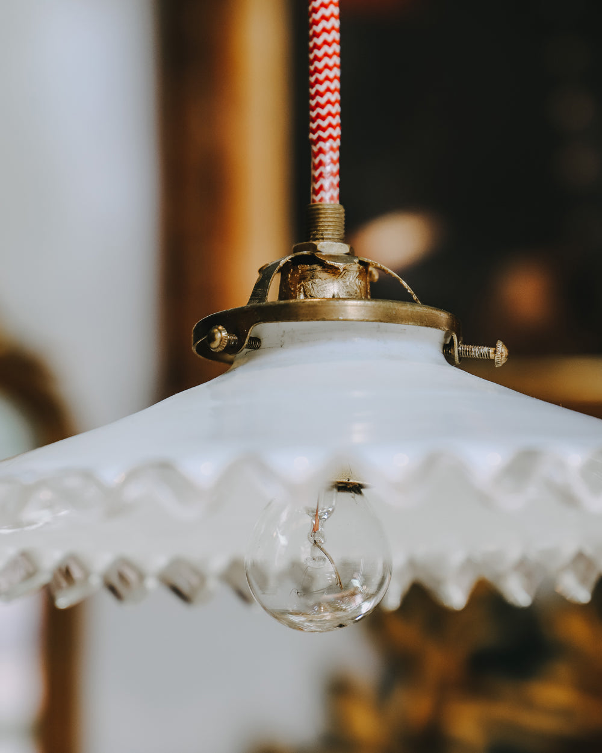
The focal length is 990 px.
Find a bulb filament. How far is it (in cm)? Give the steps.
Pixel: (321, 547)
Edges: (316, 503), (341, 590)
Apparent size = sqrt((341 - 316)^2 + (590 - 503)^2) = 91 px
Physical size ≈ 3.0 cm
Depth = focal length * physical size / apparent size = 990 * 3.0 / 91 = 32.6 cm
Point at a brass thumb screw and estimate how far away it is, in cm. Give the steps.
Pixel: (479, 352)
Edges: (443, 349), (507, 355)
Apparent size = sqrt((507 - 443)^2 + (355 - 349)^2) = 64 px
Physical size ≈ 1.9 cm
Depth = focal length * physical size / apparent size = 990 * 1.9 / 64 = 29.4 cm
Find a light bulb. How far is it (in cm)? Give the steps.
Pixel: (319, 559)
Edges: (265, 611), (371, 509)
Apparent size = sqrt((371 - 265)^2 + (611 - 509)^2) = 147 px
Physical size ≈ 4.7 cm
Depth = focal length * physical size / apparent size = 990 * 4.7 / 147 = 31.7 cm
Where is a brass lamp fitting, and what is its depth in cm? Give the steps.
Pixel: (325, 297)
Edges: (201, 319), (506, 349)
Apparent size = sqrt((506 - 201)^2 + (349 - 319)^2) = 306 px
Physical size ≈ 8.8 cm
Depth = focal length * physical size / apparent size = 990 * 8.8 / 306 = 28.5 cm
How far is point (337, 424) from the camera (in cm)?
21.4
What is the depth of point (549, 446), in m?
0.21
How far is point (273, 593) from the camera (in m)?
0.32
